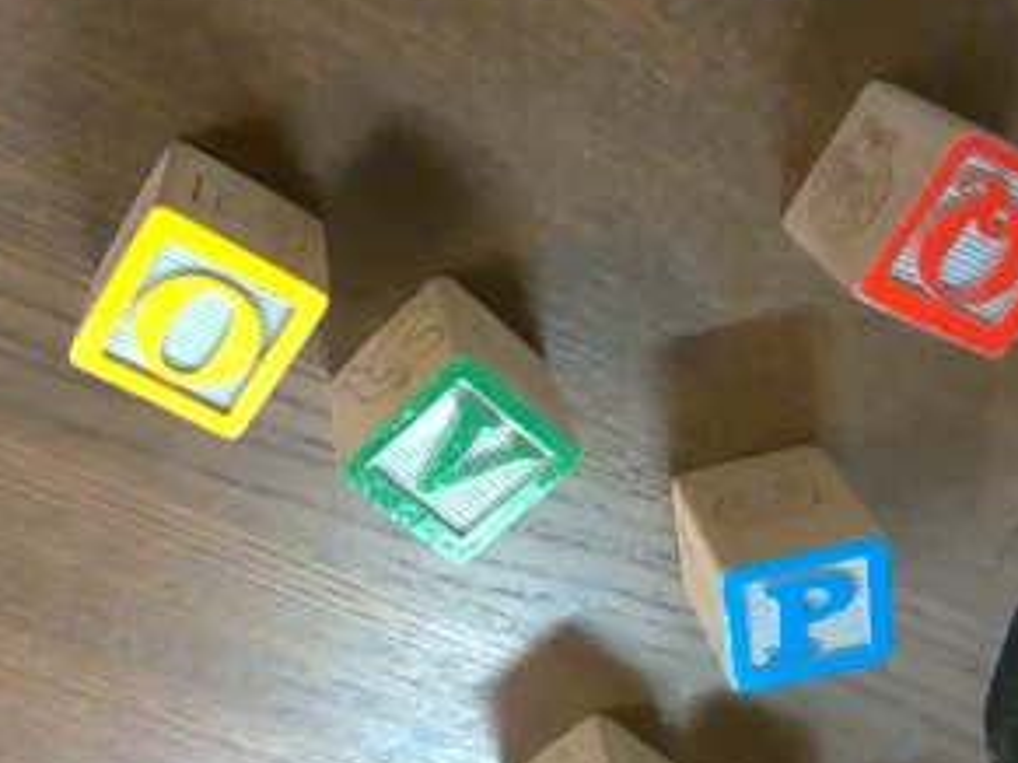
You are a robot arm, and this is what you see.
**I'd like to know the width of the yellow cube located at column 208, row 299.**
32 millimeters, roughly.

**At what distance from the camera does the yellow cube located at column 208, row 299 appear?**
It's about 171 millimeters away.

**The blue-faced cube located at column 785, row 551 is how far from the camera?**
200 millimeters.

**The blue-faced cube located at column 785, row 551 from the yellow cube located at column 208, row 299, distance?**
The distance is about 111 millimeters.

